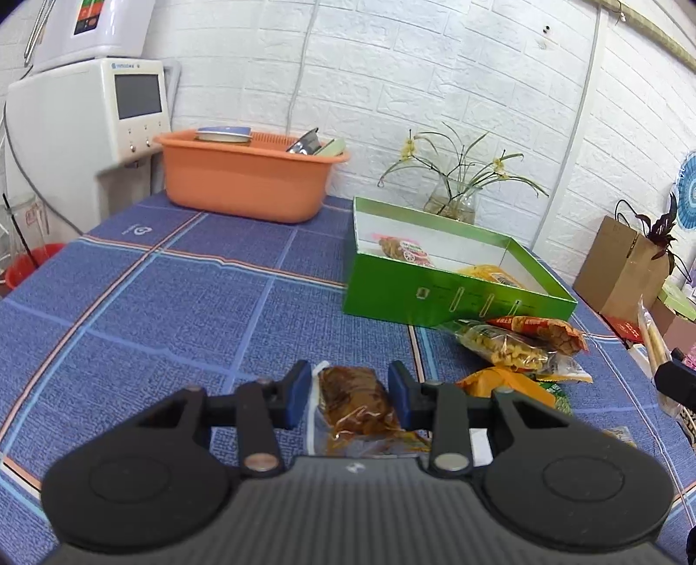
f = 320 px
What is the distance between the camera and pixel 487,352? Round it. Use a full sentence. Measured from the camera, pixel 487,352 is 26 cm away.
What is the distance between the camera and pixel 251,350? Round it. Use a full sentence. Measured from the camera, pixel 251,350 is 25 cm away.
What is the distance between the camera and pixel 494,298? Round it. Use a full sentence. Measured from the camera, pixel 494,298 is 32 cm away.
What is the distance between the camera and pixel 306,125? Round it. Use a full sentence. Measured from the camera, pixel 306,125 is 63 cm away.
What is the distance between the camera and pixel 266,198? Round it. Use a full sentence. Measured from the camera, pixel 266,198 is 46 cm away.
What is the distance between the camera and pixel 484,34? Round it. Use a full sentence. Measured from the camera, pixel 484,34 is 51 cm away.
